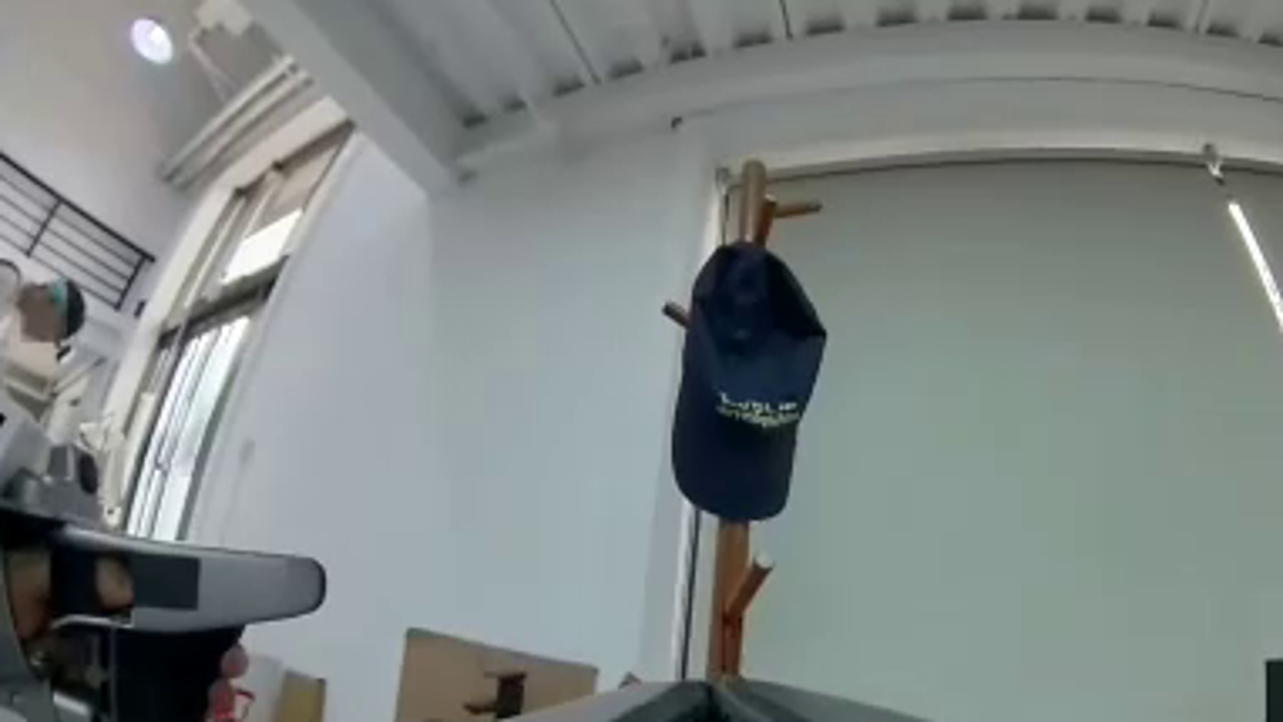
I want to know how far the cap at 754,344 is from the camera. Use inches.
21.7in or so.
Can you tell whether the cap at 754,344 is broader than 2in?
yes
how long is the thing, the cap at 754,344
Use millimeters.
It's 286mm long.
